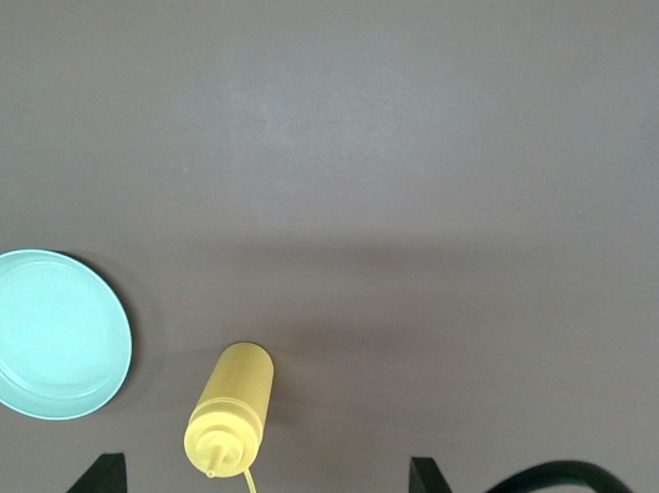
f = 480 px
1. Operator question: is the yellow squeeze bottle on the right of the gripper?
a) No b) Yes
a)
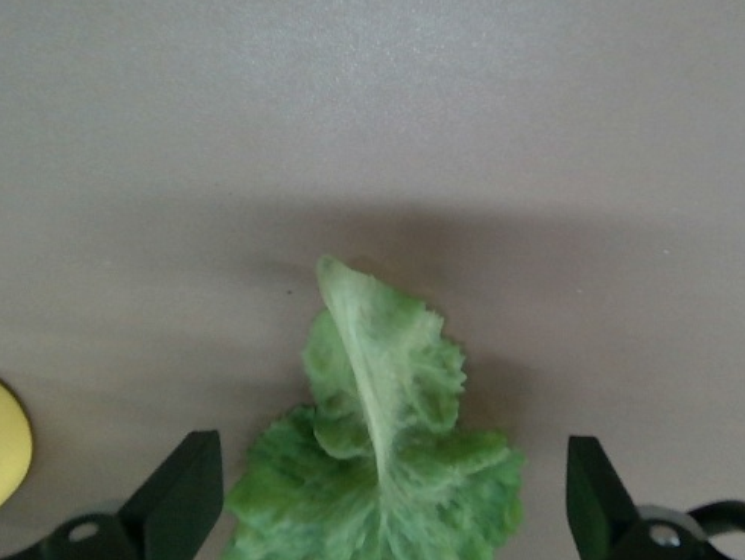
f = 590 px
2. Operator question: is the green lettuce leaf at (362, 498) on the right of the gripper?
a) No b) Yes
a)
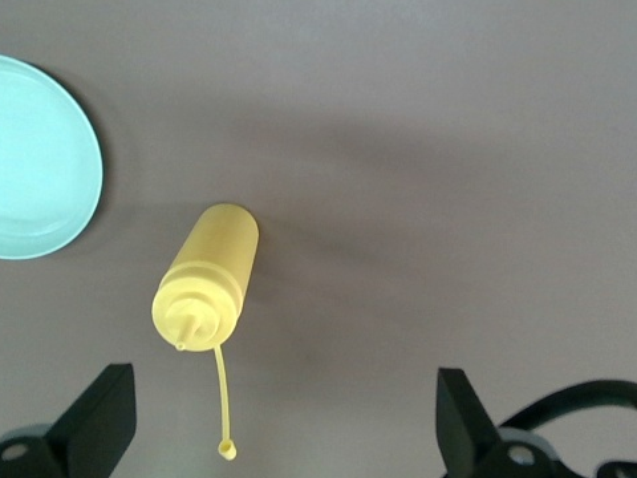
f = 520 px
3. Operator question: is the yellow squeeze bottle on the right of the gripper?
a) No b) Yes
a)
